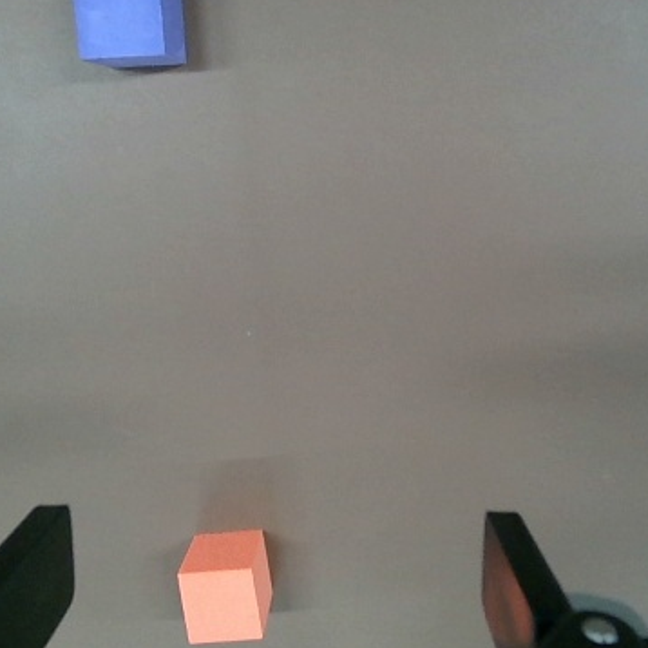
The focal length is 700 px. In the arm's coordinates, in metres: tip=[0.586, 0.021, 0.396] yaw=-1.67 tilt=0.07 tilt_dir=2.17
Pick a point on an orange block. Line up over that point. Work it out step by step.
Orange block: at (223, 578)
Where the gripper would land: (336, 265)
Offset right in the picture ≈ -0.092 m
Offset up in the picture ≈ -0.241 m
Picture right, in the arm's axes = (cos(yaw), sin(yaw)) = (cos(-1.67), sin(-1.67)) = (-0.099, -0.995)
Picture up, in the arm's axes = (-sin(yaw), cos(yaw)) = (0.995, -0.099)
Move = offset right * picture right + offset up * picture up = -0.092 * (-0.099, -0.995) + (-0.241) * (0.995, -0.099) = (-0.231, 0.115) m
Goal = tip + move = (0.586, 0.021) + (-0.231, 0.115) = (0.355, 0.136) m
Distance to move = sqrt((-0.231)^2 + 0.115^2) = 0.258 m
Lined up before moving (within 0.02 m)? 0.258 >= 0.02, so no
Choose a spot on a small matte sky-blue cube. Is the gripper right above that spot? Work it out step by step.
Small matte sky-blue cube: at (131, 20)
Where the gripper would land: (336, 265)
Offset right in the picture ≈ -0.134 m
Offset up in the picture ≈ 0.179 m
Picture right, in the arm's axes = (cos(yaw), sin(yaw)) = (cos(-1.67), sin(-1.67)) = (-0.099, -0.995)
Picture up, in the arm's axes = (-sin(yaw), cos(yaw)) = (0.995, -0.099)
Move = offset right * picture right + offset up * picture up = -0.134 * (-0.099, -0.995) + 0.179 * (0.995, -0.099) = (0.191, 0.116) m
Goal = tip + move = (0.586, 0.021) + (0.191, 0.116) = (0.777, 0.137) m
Distance to move = sqrt(0.191^2 + 0.116^2) = 0.223 m
Lined up (within 0.02 m)? 0.223 >= 0.02, so no
